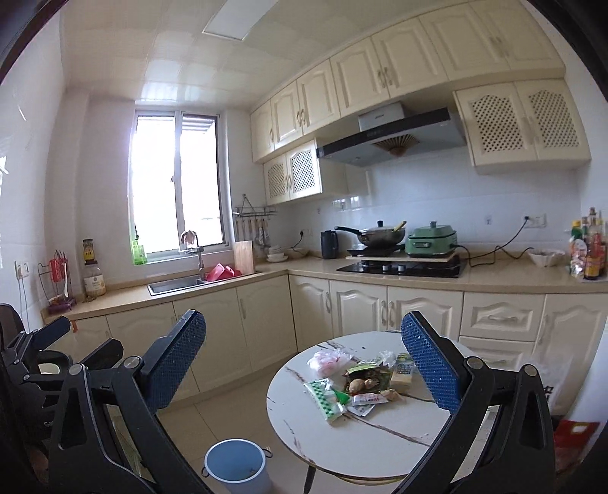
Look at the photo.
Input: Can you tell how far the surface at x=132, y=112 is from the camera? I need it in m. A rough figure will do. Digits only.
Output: 1.34
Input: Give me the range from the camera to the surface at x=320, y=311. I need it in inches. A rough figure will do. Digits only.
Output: 57
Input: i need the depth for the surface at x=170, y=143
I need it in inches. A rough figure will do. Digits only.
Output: 68
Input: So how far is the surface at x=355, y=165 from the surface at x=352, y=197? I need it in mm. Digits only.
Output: 262
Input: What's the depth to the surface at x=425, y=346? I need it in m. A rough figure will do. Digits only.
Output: 0.08
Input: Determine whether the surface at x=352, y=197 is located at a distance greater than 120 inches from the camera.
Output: no
